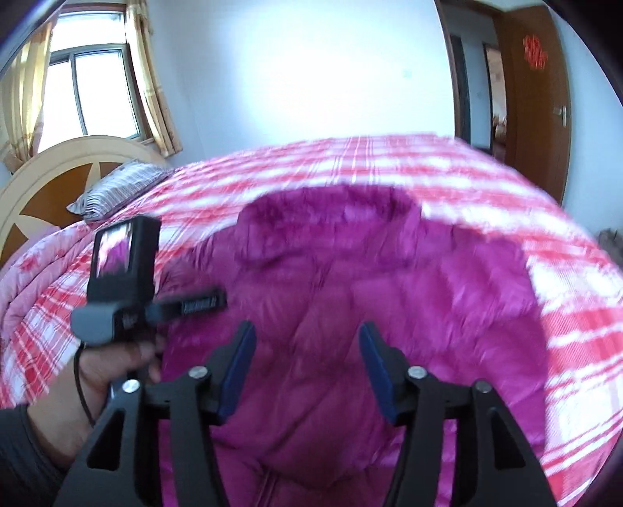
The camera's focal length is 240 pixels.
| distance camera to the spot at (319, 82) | 150.7 cm |
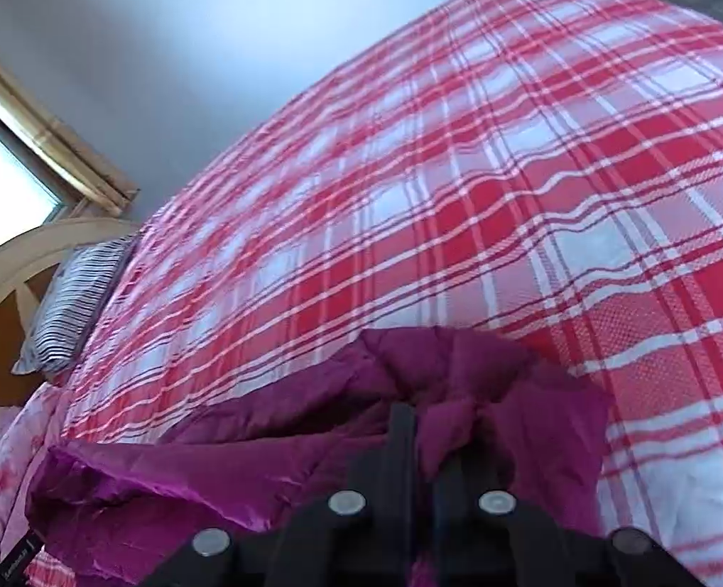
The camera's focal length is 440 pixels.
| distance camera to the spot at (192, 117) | 208.5 cm |
